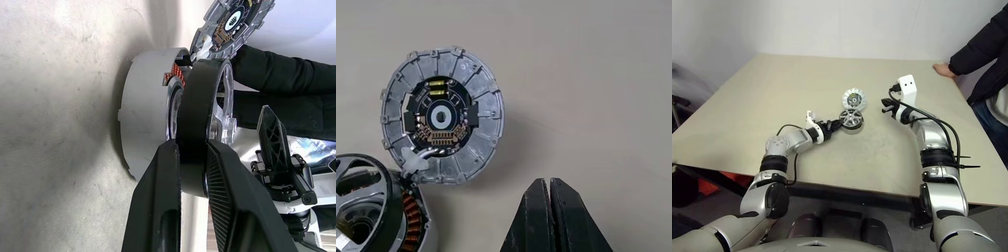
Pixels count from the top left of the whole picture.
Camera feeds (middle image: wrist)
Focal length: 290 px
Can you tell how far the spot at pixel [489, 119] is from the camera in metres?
It's about 0.181 metres away.

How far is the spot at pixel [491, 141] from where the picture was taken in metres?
It's 0.178 metres away.

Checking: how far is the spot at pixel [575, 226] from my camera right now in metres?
0.069 metres from the camera.

